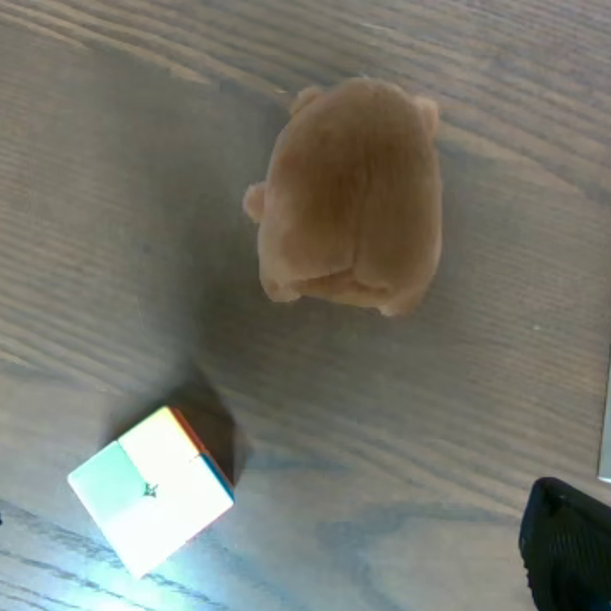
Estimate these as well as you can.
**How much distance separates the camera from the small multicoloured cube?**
About 22.4cm from the camera.

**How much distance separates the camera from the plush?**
About 22.9cm from the camera.

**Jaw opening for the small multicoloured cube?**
Approximately 5.1cm.

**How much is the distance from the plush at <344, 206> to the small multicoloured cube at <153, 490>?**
Best guess: 13.8cm.

